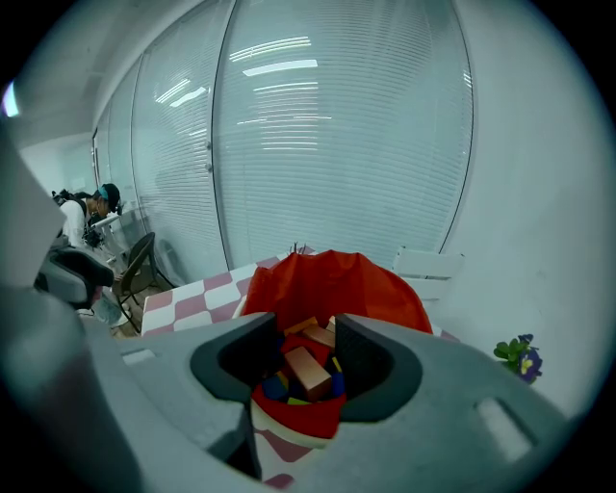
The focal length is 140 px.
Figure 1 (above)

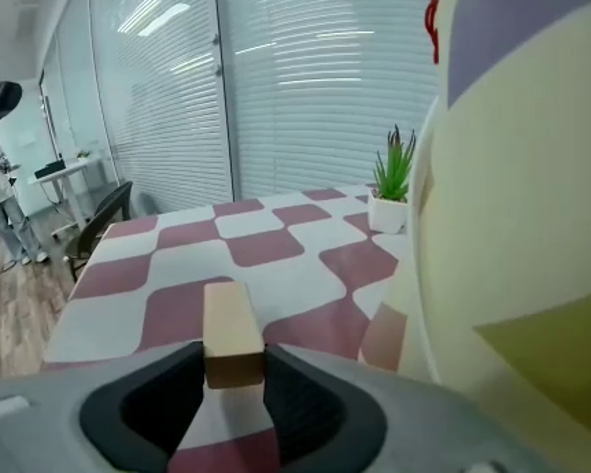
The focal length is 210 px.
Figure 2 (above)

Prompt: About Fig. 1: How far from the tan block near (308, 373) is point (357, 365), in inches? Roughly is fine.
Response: About 4 inches

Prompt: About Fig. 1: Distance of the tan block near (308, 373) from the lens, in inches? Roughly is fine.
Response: About 5 inches

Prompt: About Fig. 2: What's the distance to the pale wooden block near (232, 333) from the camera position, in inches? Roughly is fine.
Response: About 4 inches

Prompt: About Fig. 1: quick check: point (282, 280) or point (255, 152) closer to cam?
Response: Point (282, 280)

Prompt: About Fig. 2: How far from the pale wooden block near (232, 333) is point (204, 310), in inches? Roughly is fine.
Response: About 1 inch

